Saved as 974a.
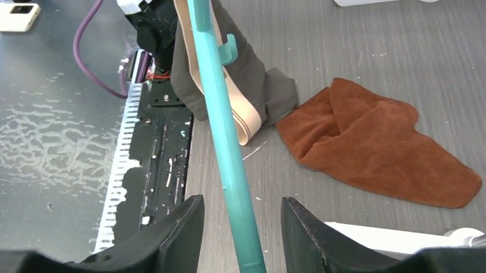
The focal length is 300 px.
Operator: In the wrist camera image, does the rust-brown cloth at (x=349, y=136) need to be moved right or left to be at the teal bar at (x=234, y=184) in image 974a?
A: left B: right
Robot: A: left
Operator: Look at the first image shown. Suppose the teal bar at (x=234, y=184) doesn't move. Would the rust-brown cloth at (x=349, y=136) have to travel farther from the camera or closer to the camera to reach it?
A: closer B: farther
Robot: A: closer
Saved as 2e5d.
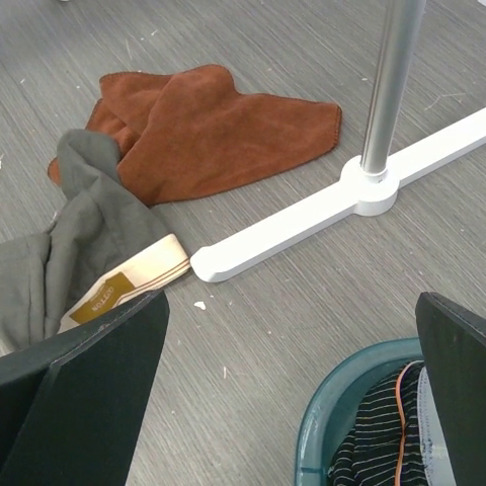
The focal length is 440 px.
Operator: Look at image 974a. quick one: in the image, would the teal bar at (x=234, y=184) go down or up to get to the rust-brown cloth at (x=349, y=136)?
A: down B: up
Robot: B: up
